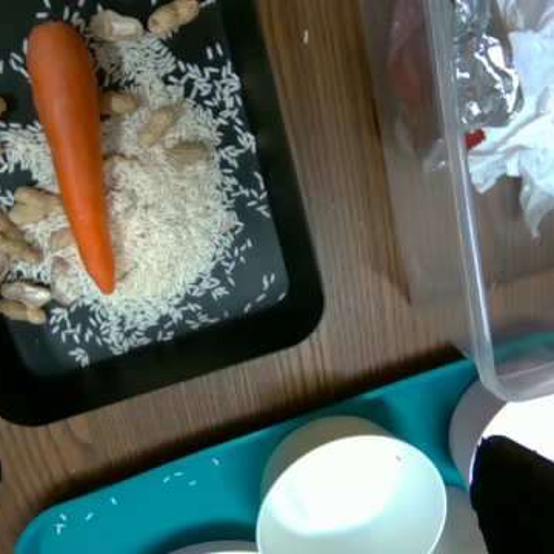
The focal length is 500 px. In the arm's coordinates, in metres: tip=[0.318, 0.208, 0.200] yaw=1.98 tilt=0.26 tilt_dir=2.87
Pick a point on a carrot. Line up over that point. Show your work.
Carrot: pixel (59, 60)
Going straight down, the gripper lands at: (179, 251)
Offset right in the image: about -0.054 m
Offset up in the image: about 0.094 m
Image right, in the arm's axes = (cos(yaw), sin(yaw)) = (cos(1.98), sin(1.98)) = (-0.398, 0.917)
Image up, in the arm's axes = (-sin(yaw), cos(yaw)) = (-0.917, -0.398)
Move = offset right * image right + offset up * image up = -0.054 * (-0.398, 0.917) + 0.094 * (-0.917, -0.398) = (-0.065, -0.087) m
Target = tip + move = (0.318, 0.208) + (-0.065, -0.087) = (0.253, 0.121) m
Length of the move = sqrt((-0.065)^2 + (-0.087)^2) = 0.109 m
Lined up to begin with (within 0.02 m)? 0.109 >= 0.02, so no
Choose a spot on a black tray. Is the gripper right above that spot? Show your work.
Black tray: pixel (39, 390)
Going straight down, the gripper lands at: (179, 251)
Offset right in the image: about -0.082 m
Offset up in the image: about -0.081 m
Image right, in the arm's axes = (cos(yaw), sin(yaw)) = (cos(1.98), sin(1.98)) = (-0.398, 0.917)
Image up, in the arm's axes = (-sin(yaw), cos(yaw)) = (-0.917, -0.398)
Move = offset right * image right + offset up * image up = -0.082 * (-0.398, 0.917) + (-0.081) * (-0.917, -0.398) = (0.107, -0.043) m
Target = tip + move = (0.318, 0.208) + (0.107, -0.043) = (0.425, 0.165) m
Length of the move = sqrt(0.107^2 + (-0.043)^2) = 0.115 m
Lined up (within 0.02 m)? 0.115 >= 0.02, so no
